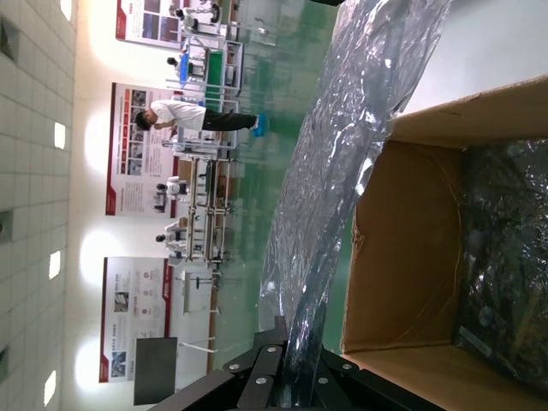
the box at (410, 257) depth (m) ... 0.37
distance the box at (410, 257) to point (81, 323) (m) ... 7.10
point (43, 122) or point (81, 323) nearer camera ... point (43, 122)
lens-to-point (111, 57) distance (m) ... 5.87
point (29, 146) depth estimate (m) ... 4.70
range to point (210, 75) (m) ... 5.57
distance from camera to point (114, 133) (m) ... 5.98
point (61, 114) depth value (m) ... 5.52
